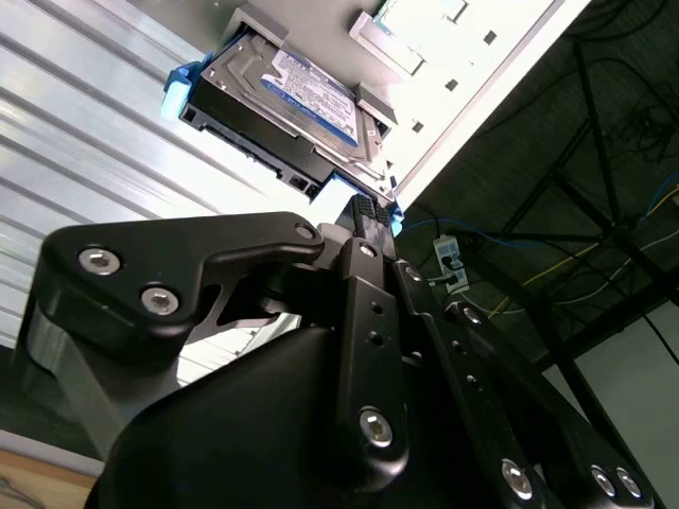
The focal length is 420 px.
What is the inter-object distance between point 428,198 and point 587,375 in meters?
0.836

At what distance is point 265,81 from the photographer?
20.5cm

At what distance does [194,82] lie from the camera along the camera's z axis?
174mm

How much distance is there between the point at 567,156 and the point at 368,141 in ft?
3.833

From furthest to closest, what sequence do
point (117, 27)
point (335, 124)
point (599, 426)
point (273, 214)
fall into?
point (599, 426)
point (117, 27)
point (335, 124)
point (273, 214)

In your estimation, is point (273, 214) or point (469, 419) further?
point (273, 214)

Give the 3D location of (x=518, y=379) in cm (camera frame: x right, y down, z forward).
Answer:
(4.4, 3.1, 10.3)

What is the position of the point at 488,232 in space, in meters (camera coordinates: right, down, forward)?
(0.478, -0.063, 1.333)

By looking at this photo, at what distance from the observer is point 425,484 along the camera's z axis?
0.067m

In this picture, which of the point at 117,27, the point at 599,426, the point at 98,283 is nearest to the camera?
the point at 98,283

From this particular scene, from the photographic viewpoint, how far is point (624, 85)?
3.624 ft

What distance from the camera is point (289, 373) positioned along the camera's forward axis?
0.251ft

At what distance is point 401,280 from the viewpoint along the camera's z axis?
0.121m

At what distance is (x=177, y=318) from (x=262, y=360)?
0.017 meters

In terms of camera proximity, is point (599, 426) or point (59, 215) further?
point (599, 426)

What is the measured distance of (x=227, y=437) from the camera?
6.0cm

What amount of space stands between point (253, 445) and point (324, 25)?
292mm

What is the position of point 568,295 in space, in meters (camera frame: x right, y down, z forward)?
(0.829, 0.155, 1.503)

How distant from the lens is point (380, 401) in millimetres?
70

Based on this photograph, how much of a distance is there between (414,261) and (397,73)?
1.163m

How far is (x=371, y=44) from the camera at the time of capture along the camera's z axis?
0.285 m

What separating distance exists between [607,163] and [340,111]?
97.3 cm

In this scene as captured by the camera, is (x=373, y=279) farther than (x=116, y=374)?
Yes
